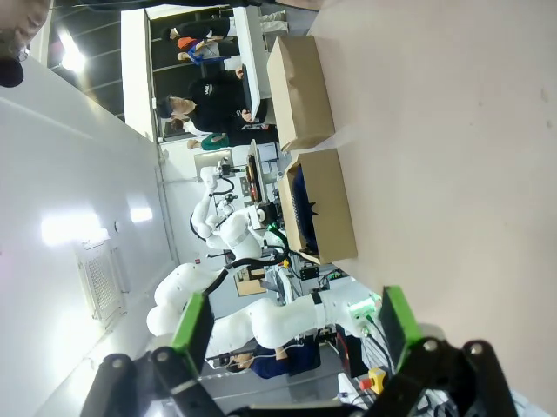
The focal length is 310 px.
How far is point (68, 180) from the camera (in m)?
2.536
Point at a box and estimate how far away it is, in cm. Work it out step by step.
Pixel: (324, 180)
Edge pixels: (305, 153), (325, 262)
Size in pixels = √((325 − 305)² + (262 − 153)²) = 111 px
True size ≈ 23.4 cm
Depth = focal length × true size / size in pixels = 310 × 23.4 / 111 = 65.4 cm
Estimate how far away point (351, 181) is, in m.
0.619
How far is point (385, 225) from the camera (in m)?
0.510
